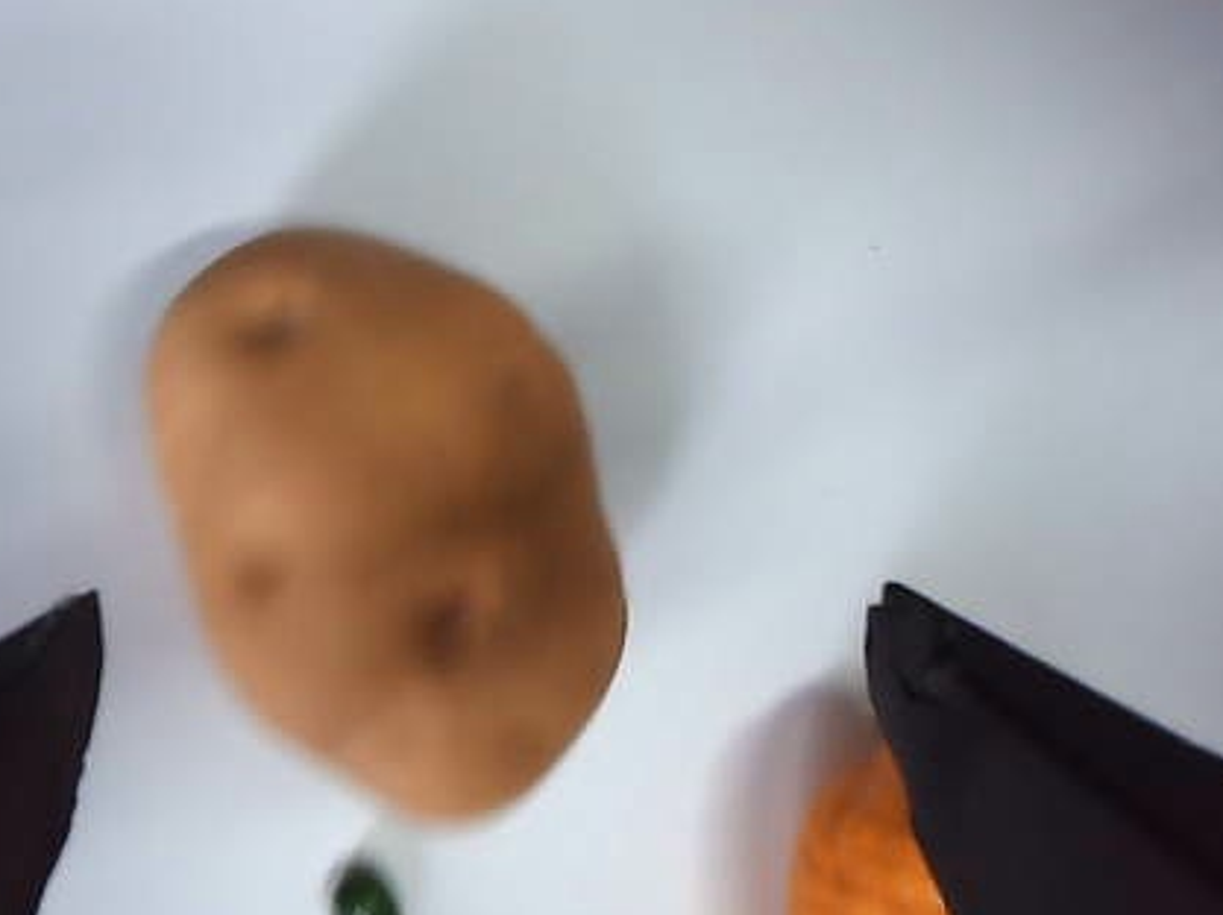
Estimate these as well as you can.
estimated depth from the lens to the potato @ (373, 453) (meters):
0.182
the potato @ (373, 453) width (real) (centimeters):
6.2
